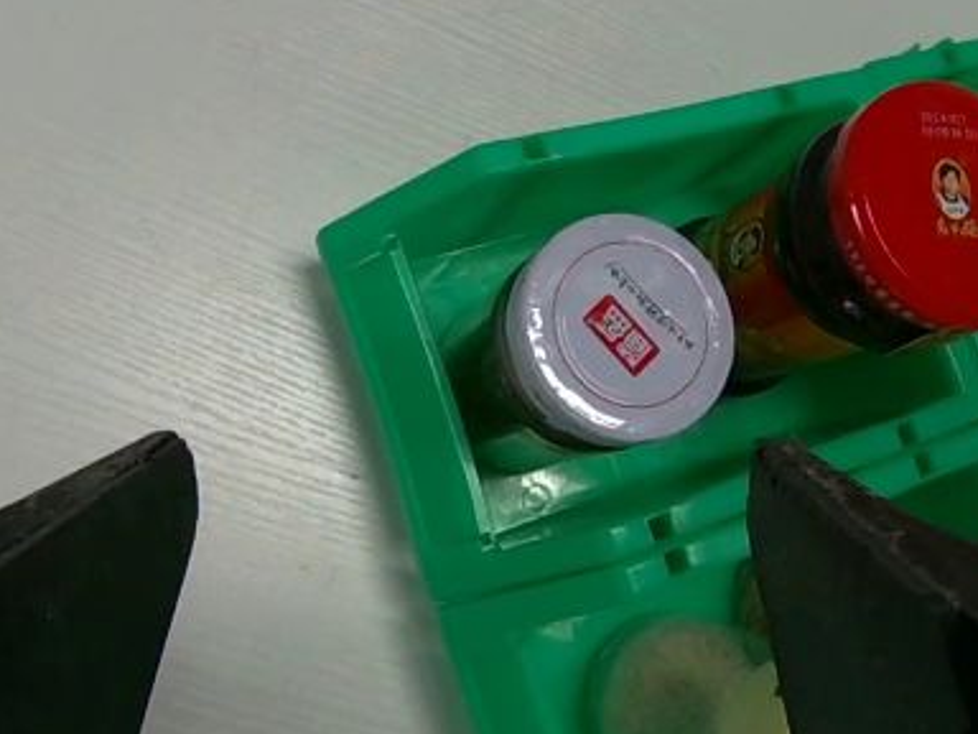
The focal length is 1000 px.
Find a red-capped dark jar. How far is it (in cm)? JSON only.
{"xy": [910, 233], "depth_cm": 24.3}
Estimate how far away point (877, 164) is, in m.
0.244
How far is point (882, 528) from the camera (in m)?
0.104
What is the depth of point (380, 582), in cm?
32.3
